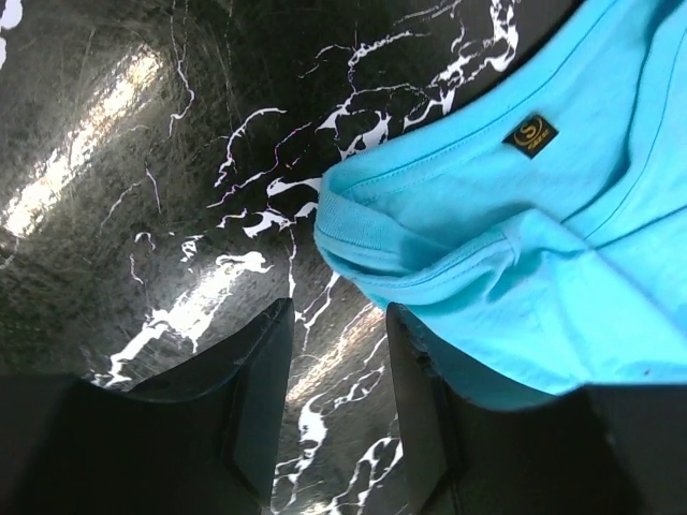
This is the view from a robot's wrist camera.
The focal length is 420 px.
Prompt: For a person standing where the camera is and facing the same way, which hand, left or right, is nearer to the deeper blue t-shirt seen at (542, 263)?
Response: Right

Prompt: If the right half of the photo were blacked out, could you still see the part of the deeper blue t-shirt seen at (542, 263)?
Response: No

